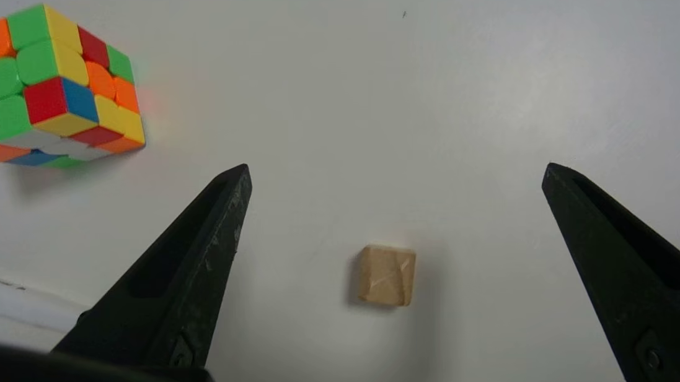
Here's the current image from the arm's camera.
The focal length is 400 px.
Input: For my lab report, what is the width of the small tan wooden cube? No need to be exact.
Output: 3 centimeters
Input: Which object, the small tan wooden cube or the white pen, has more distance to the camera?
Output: The white pen
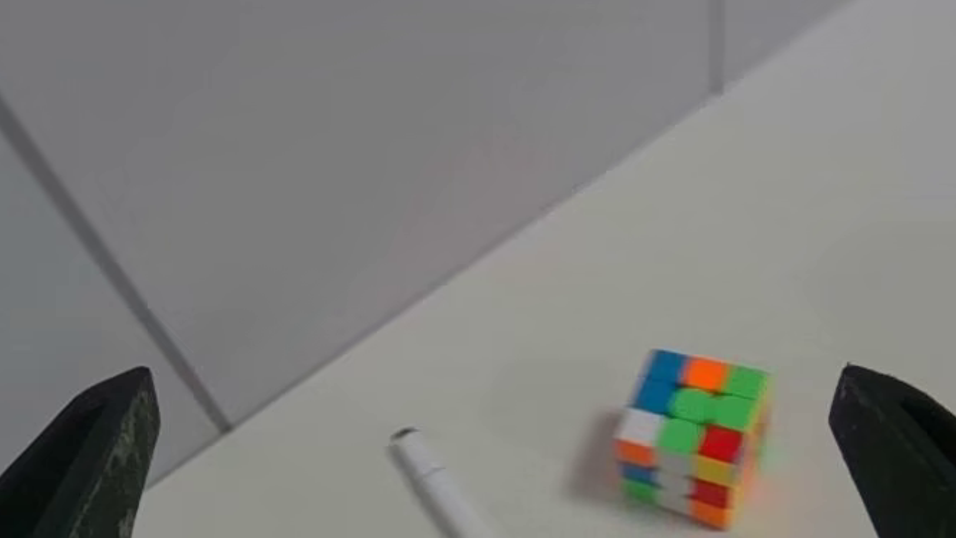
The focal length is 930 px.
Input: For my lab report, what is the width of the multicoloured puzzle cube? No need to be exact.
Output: 6 centimeters
